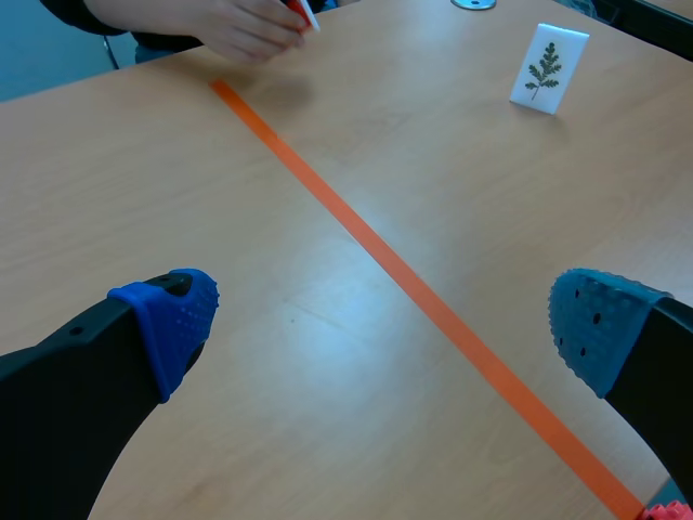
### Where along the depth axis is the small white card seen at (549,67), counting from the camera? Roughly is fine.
Approx. 0.49 metres.

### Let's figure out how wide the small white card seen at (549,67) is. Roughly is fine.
Approx. 0.06 metres.

